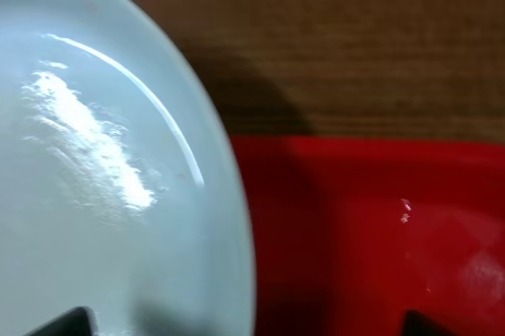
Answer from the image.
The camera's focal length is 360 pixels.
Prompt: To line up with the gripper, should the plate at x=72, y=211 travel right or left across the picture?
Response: right

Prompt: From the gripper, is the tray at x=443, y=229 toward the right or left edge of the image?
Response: right

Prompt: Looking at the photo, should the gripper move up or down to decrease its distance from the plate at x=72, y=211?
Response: up

